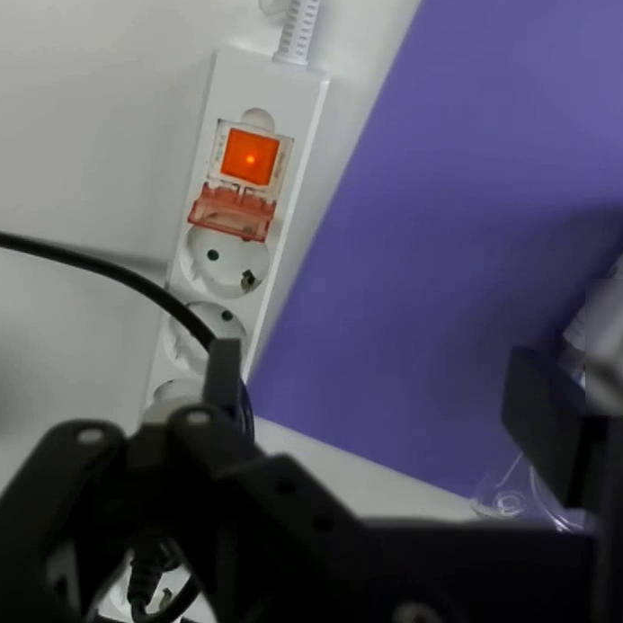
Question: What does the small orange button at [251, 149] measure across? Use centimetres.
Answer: My estimate is 2 cm.

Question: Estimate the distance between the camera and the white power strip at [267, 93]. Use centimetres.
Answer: Estimated at 27 cm.

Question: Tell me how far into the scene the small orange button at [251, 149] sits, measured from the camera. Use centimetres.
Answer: I'd estimate 28 cm.

